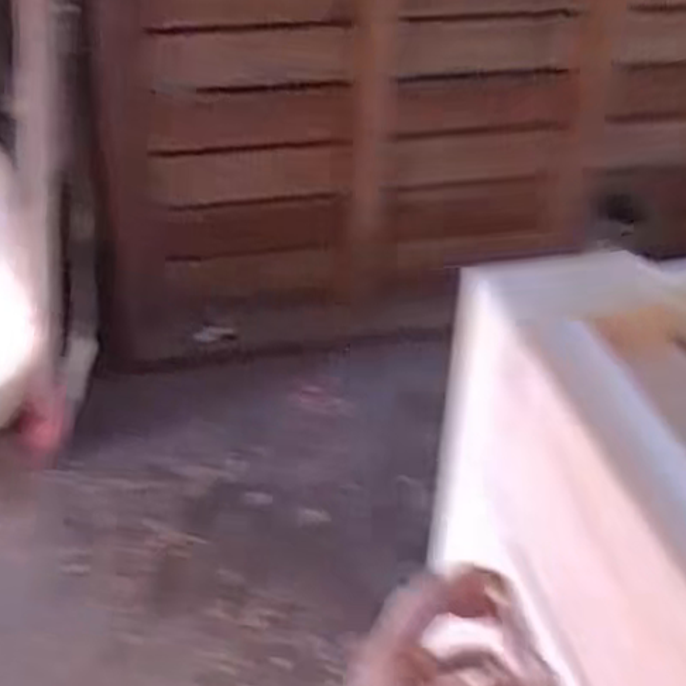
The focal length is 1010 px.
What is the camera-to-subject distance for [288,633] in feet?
3.283

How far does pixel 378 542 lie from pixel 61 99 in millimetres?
754

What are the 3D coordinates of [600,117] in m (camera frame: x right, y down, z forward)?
(0.363, -0.317, 1.405)

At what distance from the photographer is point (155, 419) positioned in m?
1.235

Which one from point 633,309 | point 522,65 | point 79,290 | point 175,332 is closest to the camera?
point 522,65

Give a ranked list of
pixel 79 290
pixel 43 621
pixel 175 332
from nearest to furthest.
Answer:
pixel 43 621 → pixel 79 290 → pixel 175 332

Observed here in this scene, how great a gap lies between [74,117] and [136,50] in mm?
210

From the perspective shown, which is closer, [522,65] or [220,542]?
[522,65]

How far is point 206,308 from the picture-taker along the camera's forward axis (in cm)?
132.5

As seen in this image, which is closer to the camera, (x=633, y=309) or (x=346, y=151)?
(x=633, y=309)

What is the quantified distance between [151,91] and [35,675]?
26.94 inches

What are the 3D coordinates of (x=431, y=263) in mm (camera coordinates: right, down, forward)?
(123, -112, 1405)

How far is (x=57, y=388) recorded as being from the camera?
1124 mm

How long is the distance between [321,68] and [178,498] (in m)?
0.533

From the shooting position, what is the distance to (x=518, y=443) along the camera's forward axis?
1.679ft

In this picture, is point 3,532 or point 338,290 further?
point 338,290

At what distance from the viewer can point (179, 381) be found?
1.298 metres

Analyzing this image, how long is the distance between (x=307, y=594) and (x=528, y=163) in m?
0.663

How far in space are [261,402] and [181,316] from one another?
169mm

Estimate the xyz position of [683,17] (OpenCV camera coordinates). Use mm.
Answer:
(442, -422, 1285)

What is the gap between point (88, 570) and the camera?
1051 millimetres

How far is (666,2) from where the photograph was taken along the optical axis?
1.264 meters

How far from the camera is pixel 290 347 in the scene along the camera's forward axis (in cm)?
135.2
